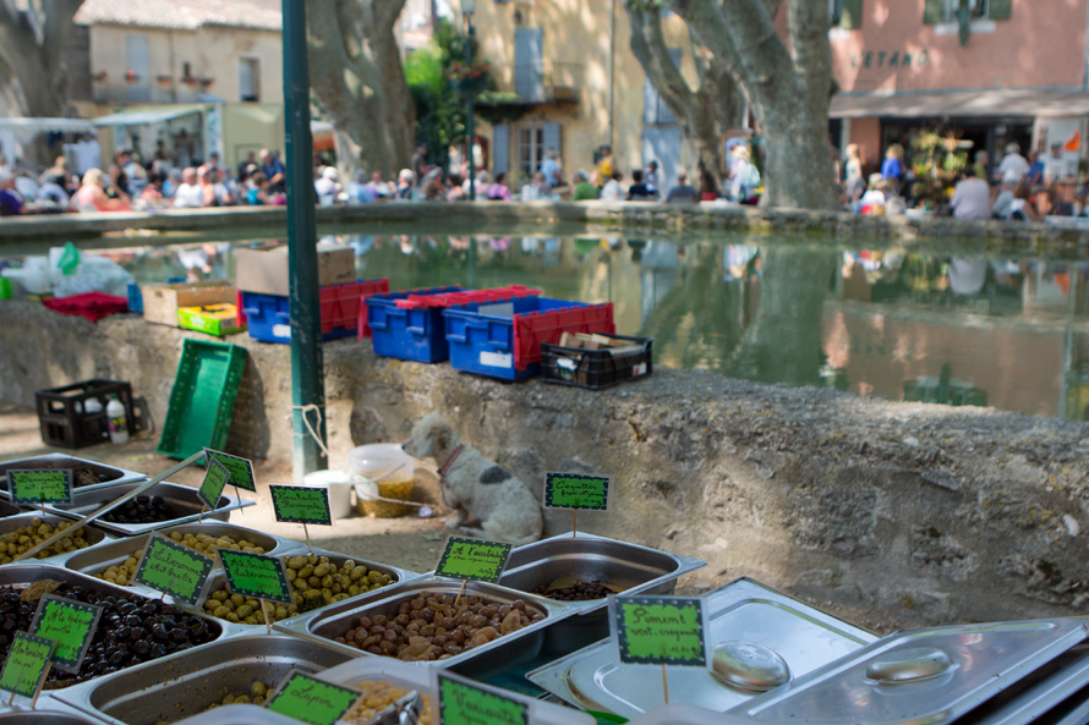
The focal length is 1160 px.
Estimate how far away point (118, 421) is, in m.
6.59
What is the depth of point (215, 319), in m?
6.33
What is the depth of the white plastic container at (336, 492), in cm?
540.6
